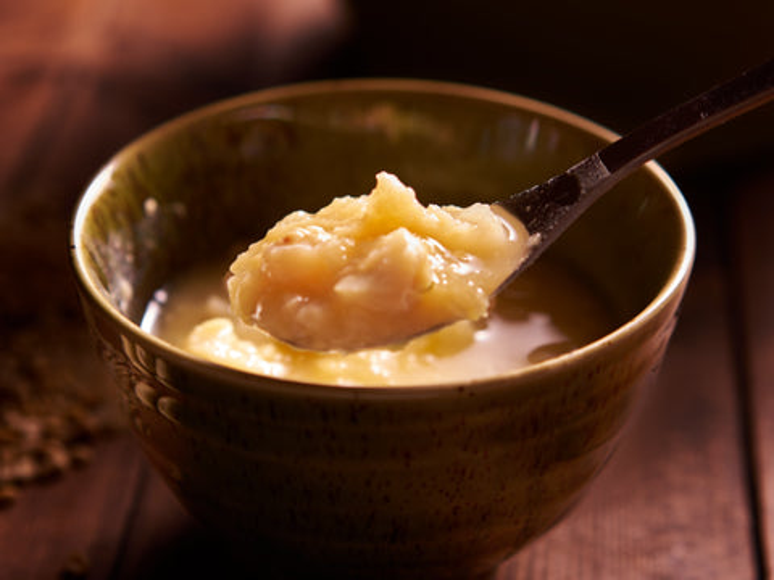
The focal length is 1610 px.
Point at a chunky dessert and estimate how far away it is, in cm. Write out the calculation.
Pixel: (374, 269)
Edges: (229, 292), (526, 244)
Span in the image = √((526 − 229)² + (292 − 244)²) = 301 px
Physical span ≈ 5.7 cm
Depth = focal length × physical span ÷ span in the image = 1610 × 5.7 ÷ 301 = 30.5 cm
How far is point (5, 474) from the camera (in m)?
0.380
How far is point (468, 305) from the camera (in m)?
0.302
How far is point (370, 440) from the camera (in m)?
0.281
